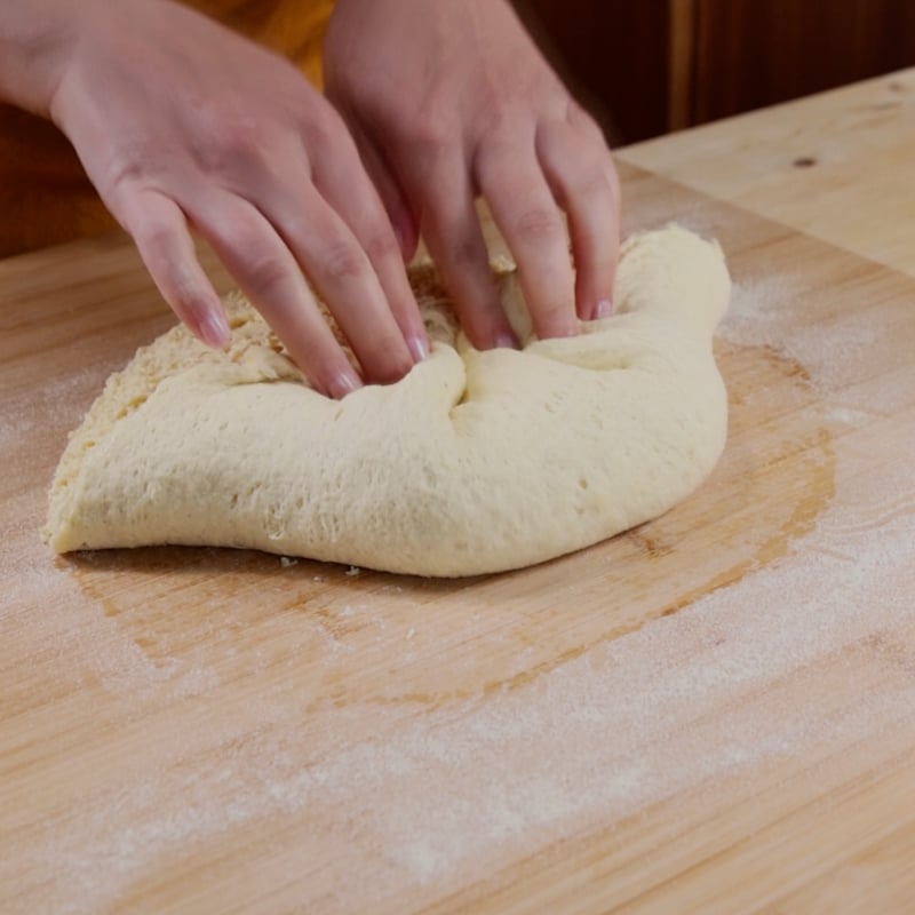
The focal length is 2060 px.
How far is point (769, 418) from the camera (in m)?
0.864
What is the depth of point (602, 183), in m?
0.889
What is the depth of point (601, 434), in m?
0.792
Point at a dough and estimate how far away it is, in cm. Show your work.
Location: (415, 432)
Edge pixels: (55, 490), (724, 392)
Size in pixels = √((724 - 55)² + (490 - 392)²) = 676 px
True size ≈ 26.0 cm
Distance = focal length · true size / size in pixels = 2060 · 26.0 / 676 = 79.2 cm
